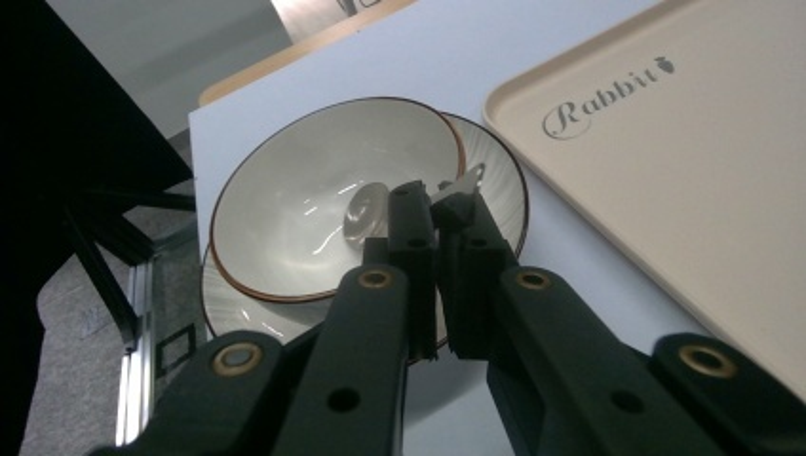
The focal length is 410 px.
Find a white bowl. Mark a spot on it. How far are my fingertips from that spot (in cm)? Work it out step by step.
Where the fingertips would meet: pixel (421, 210), depth ≈ 10.8 cm
White bowl: pixel (373, 139), depth ≈ 22.0 cm
Forward = object depth - fingertip depth = 22.0 - 10.8 = 11.2 cm
Right of the fingertips ≈ -2.0 cm
Down from the fingertips ≈ -4.3 cm
Straight-line distance = √(forward² + right² + down²) = √(11.2² + (-2.0)² + (-4.3)²) = 12.2 cm
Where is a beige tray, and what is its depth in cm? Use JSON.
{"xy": [673, 158], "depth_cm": 22.6}
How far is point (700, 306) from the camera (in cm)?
17.2
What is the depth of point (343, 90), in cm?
37.5
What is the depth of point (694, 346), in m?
0.062
